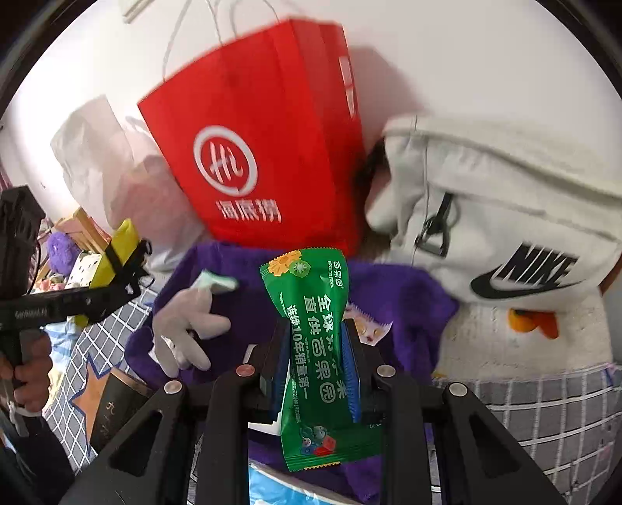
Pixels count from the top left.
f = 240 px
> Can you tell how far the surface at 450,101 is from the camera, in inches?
About 7.8 inches.
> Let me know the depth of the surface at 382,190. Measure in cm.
Somewhere near 23.7 centimeters.
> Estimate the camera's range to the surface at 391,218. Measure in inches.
About 9.3 inches from the camera.
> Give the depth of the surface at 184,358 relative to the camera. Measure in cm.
Estimated at 21.8 centimeters.
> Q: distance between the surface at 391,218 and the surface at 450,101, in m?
The distance is about 0.168 meters.
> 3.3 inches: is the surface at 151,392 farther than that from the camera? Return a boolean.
true
